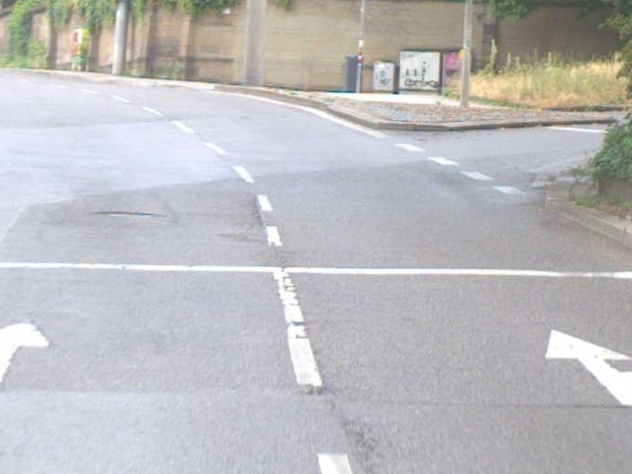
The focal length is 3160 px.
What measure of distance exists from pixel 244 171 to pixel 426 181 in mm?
2429

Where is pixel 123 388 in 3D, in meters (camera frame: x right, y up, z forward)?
(-0.95, -0.75, 15.67)

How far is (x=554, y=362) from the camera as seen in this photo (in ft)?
57.4

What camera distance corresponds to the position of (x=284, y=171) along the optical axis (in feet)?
133

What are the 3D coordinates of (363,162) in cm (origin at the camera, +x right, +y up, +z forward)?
(66, 101, 4358)

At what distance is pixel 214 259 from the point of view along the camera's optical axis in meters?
25.7

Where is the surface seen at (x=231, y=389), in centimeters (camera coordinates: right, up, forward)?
(-42, -76, 1577)

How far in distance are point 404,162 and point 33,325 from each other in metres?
24.7

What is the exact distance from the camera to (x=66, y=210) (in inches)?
1259

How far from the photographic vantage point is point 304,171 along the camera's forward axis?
40865mm

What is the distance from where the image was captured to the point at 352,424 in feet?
46.5

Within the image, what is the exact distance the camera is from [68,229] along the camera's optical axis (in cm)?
2916

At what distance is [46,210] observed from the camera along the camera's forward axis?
3184 cm

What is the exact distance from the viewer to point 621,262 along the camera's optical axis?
2633cm
